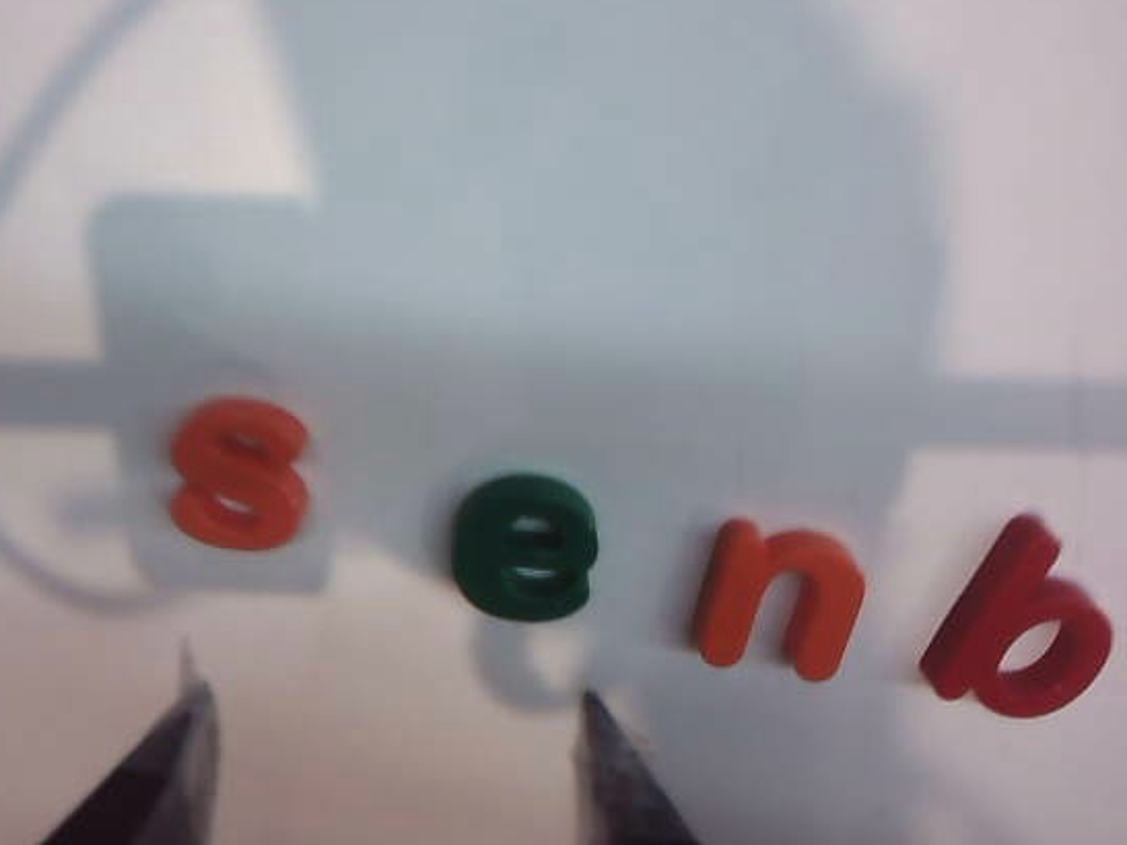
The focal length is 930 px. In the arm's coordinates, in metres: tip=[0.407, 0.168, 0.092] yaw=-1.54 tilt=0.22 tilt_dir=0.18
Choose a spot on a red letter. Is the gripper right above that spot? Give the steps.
Red letter: at (1010, 596)
Where the gripper would land: (438, 481)
Offset right in the picture ≈ 0.087 m
Offset up in the picture ≈ -0.015 m
Picture right, in the arm's axes = (cos(yaw), sin(yaw)) = (cos(-1.54), sin(-1.54)) = (0.031, -1.000)
Picture up, in the arm's axes = (-sin(yaw), cos(yaw)) = (1.000, 0.031)
Move = offset right × picture right + offset up × picture up = 0.087 × (0.031, -1.000) + (-0.015) × (1.000, 0.031) = (-0.012, -0.087) m
New position = tip + move = (0.407, 0.168) + (-0.012, -0.087) = (0.395, 0.081) m
Distance to move = √((-0.012)² + (-0.087)²) = 0.088 m
Lined up (within 0.02 m)? 0.088 ≥ 0.02, so no
